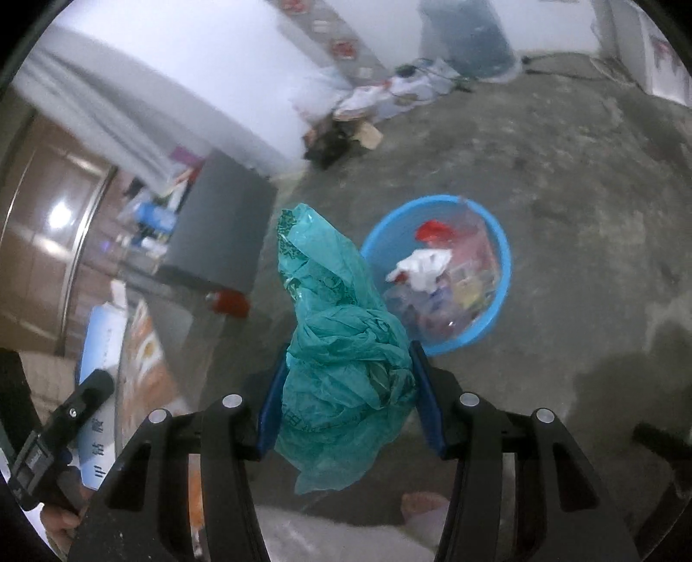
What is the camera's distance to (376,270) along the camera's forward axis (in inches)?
18.37

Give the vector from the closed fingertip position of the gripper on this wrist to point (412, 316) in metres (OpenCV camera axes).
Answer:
(0.095, 0.014, 0.309)

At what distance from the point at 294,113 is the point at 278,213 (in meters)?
0.480

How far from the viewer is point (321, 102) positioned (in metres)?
0.958

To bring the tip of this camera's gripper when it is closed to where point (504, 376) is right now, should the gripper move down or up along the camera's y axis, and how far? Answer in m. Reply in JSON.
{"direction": "down", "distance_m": 0.137}

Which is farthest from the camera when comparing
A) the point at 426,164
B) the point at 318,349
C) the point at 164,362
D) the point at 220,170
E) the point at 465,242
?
the point at 220,170

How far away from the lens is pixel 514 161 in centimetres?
53.7

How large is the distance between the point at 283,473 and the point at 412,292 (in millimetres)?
687

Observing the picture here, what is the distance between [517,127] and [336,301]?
2.554 ft

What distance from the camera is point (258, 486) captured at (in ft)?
2.287

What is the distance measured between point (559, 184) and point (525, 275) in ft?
0.805

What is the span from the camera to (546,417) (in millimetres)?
60

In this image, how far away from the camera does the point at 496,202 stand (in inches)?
21.43

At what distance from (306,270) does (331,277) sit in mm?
12

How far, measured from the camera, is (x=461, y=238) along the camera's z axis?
40.0 centimetres

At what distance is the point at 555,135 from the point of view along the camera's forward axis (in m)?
0.469

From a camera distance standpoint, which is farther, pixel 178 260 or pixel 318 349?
pixel 178 260

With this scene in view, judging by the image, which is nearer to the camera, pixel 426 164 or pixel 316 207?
pixel 426 164

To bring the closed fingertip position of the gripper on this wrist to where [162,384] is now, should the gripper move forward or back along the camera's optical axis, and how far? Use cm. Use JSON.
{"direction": "forward", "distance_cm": 13.9}

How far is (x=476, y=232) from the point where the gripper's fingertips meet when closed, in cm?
32.8

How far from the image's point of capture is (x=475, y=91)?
2.196 feet

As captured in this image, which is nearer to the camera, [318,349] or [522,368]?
[318,349]

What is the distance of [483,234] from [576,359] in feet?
1.001

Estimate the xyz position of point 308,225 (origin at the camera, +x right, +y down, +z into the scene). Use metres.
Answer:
(-0.021, -0.028, 0.119)

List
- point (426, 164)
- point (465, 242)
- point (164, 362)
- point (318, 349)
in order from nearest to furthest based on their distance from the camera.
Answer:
point (318, 349) < point (164, 362) < point (465, 242) < point (426, 164)

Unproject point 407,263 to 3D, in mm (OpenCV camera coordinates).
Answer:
(85, -37, 430)

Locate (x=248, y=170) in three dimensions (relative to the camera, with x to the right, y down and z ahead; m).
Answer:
(-0.474, -0.516, 1.054)
